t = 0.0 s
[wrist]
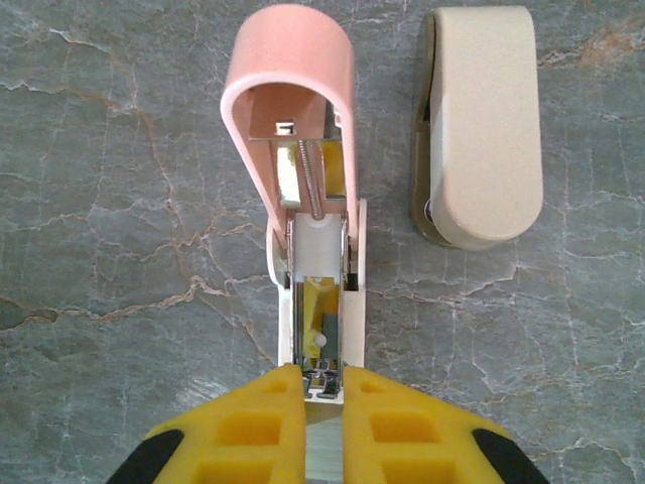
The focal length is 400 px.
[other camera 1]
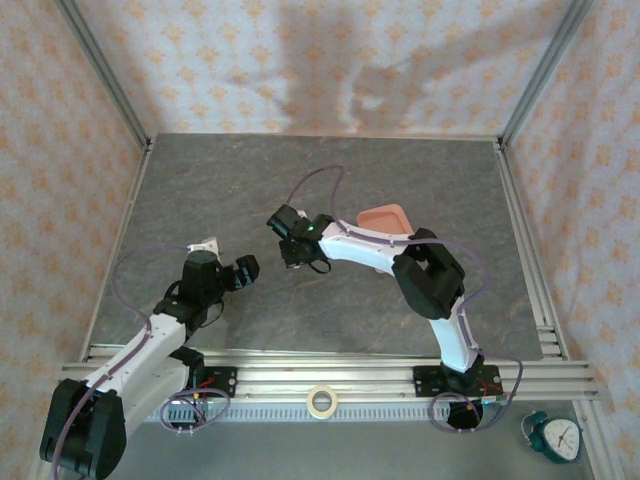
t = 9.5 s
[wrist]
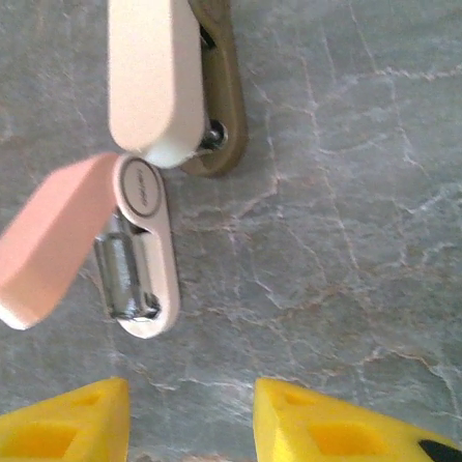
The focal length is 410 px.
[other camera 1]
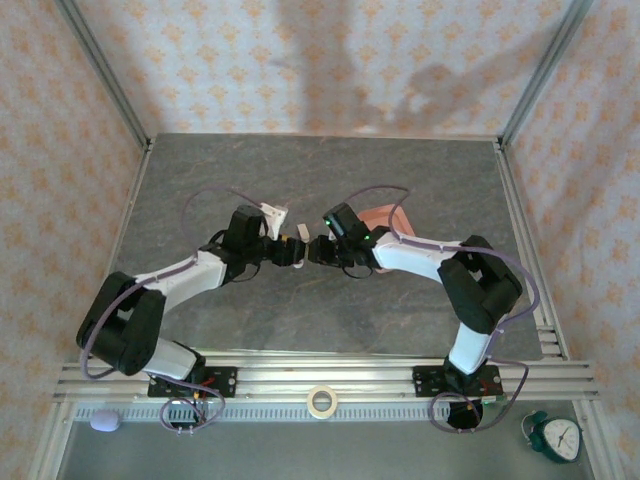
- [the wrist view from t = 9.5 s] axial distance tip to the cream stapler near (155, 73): 4cm
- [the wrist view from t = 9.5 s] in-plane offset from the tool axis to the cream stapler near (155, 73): left: 1cm / up: 7cm
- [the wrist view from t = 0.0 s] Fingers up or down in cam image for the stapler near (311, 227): up
